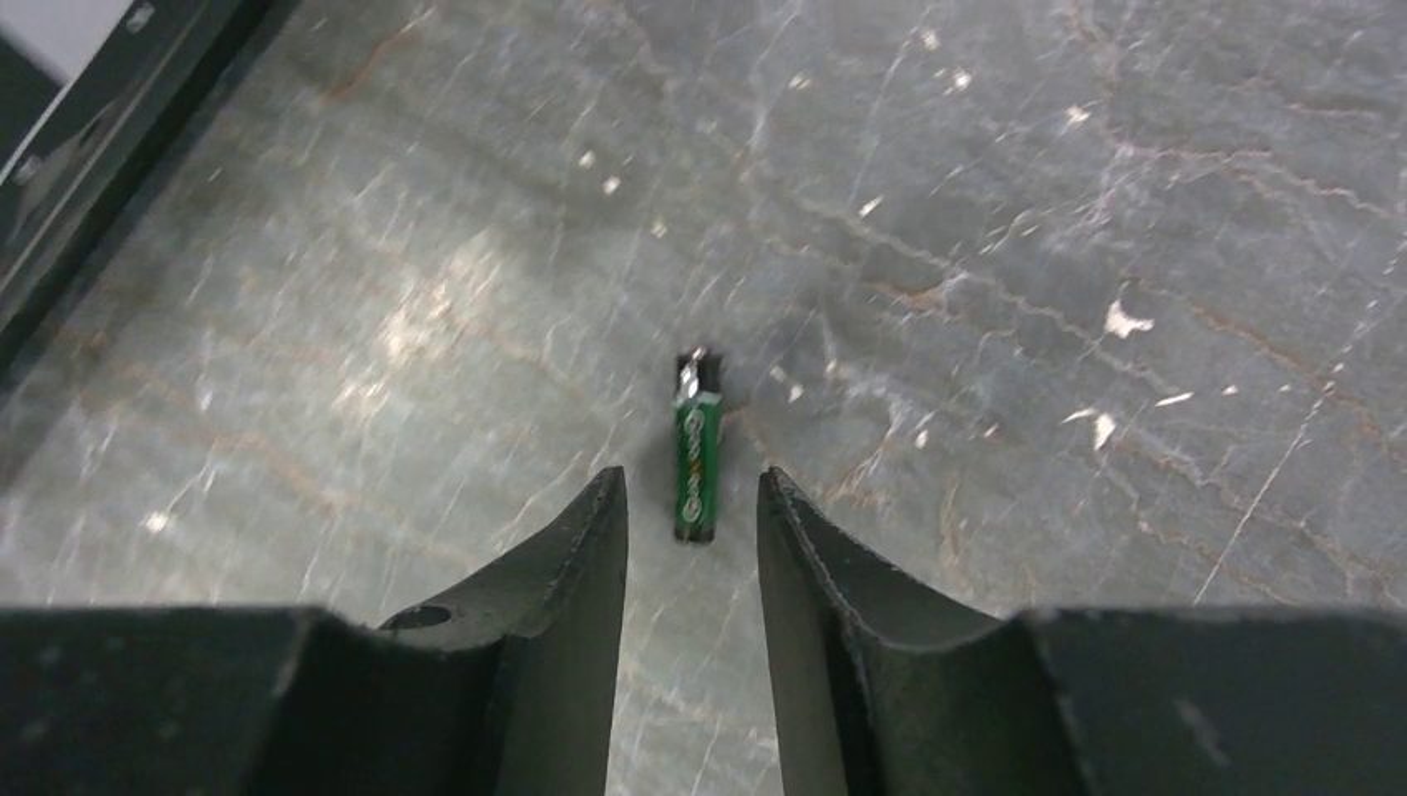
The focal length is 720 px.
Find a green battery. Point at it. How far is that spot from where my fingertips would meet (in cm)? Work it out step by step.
Where the fingertips would meet: at (692, 481), depth ~ 15.0 cm
Green battery: at (701, 364), depth ~ 15.9 cm
Forward = object depth - fingertip depth = 15.9 - 15.0 = 0.9 cm
Right of the fingertips ~ 0.2 cm
Down from the fingertips ~ -2.5 cm
Straight-line distance = sqrt(forward**2 + right**2 + down**2) = sqrt(0.9**2 + 0.2**2 + (-2.5)**2) = 2.7 cm
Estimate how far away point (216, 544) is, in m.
0.168
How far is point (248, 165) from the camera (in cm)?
15.2
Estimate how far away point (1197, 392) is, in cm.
16.4
